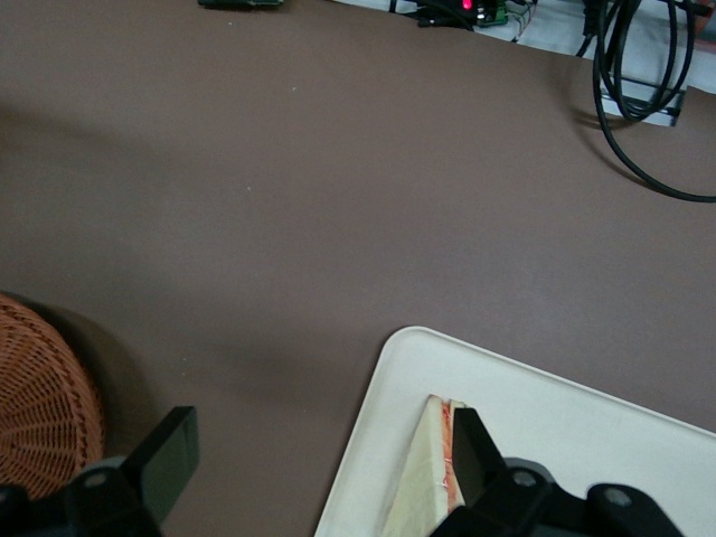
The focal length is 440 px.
<question>where's the tray near <559, 414> from the tool tip, lateral vertical and depth</question>
<answer>20.0cm right, 11.8cm down and 22.3cm forward</answer>
<question>How far do the fingertips need to slide left or right to match up with the sandwich near <421, 487>?</question>
<answer>6.6cm right</answer>
<question>Estimate the distance from the camera to the basket near <45, 393>.</question>
<answer>about 42.0cm</answer>
<question>For the basket near <45, 393>, what's the left/right correction for the gripper?</question>
<answer>29.4cm left</answer>
<question>Would a 50cm advance of the TCP along its approach vector fall short of the sandwich near <421, 487>?</question>
<answer>no</answer>
